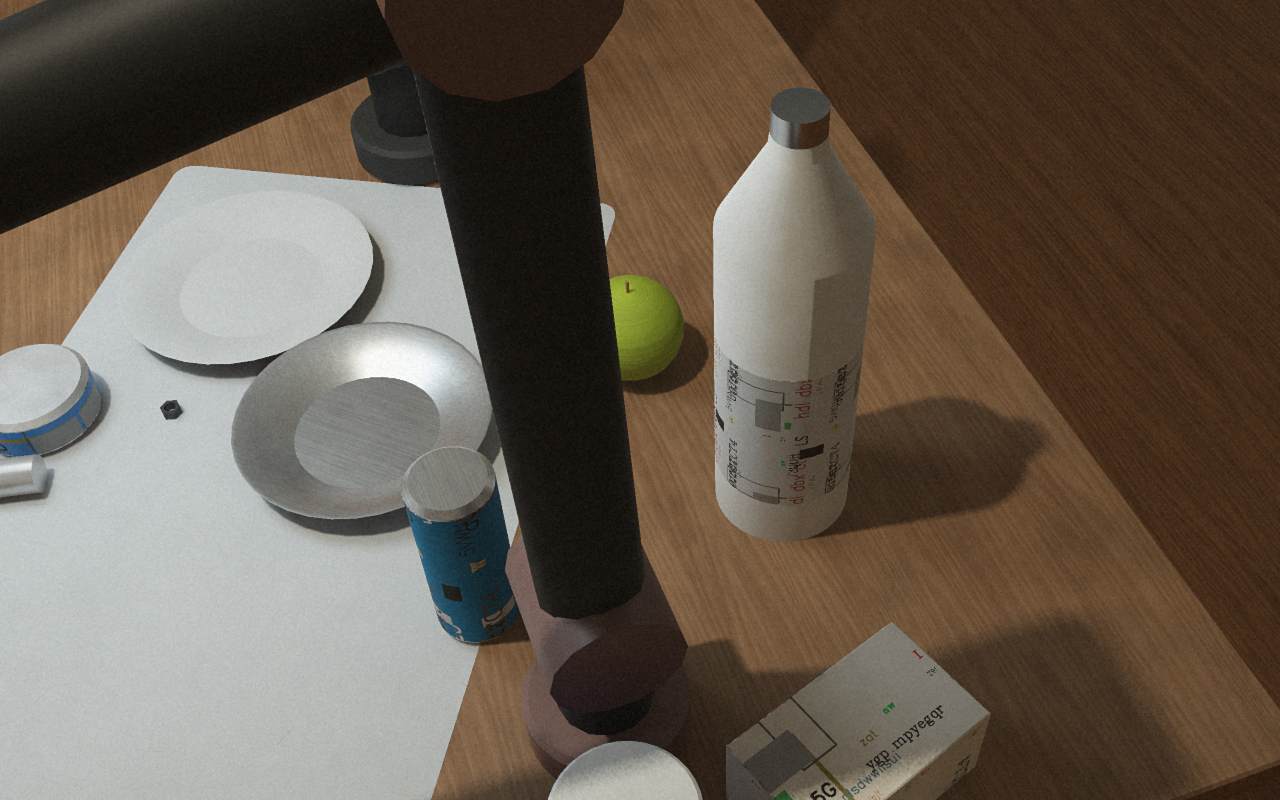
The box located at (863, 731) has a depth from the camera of 71.1 centimeters.
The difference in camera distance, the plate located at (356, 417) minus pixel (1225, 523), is -84.2 centimeters.
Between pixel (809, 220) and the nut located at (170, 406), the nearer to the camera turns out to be pixel (809, 220).
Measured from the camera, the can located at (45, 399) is 93.9 centimeters away.
